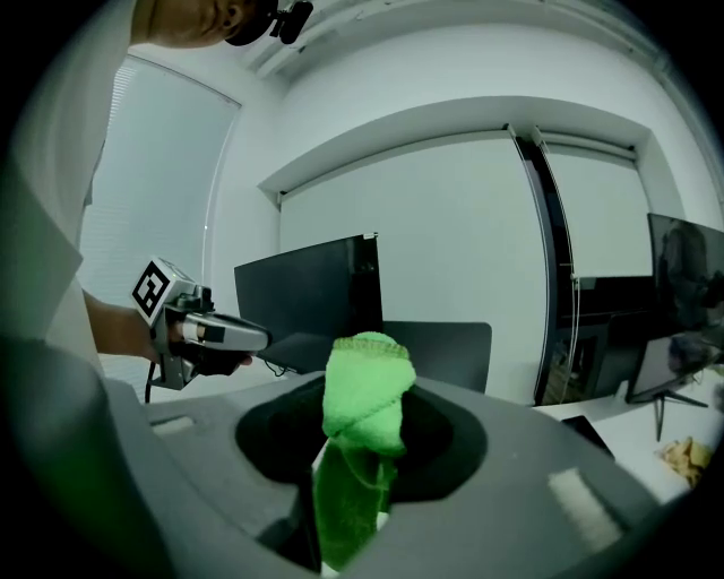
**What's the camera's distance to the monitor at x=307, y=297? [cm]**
42.5 cm

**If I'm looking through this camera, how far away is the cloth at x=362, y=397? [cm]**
6.8 cm

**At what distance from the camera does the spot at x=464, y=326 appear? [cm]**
37.9 cm

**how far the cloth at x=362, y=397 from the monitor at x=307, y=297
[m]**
0.386 m

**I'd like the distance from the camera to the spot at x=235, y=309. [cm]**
78.6 cm

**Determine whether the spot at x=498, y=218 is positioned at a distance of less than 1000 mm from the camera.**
yes

